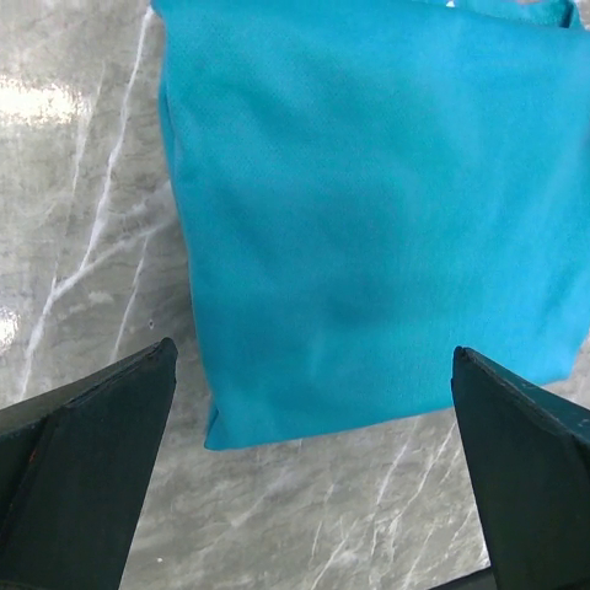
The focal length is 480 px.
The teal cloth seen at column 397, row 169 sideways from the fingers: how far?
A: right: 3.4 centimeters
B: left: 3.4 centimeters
A
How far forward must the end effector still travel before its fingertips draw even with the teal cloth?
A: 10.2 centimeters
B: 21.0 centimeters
A
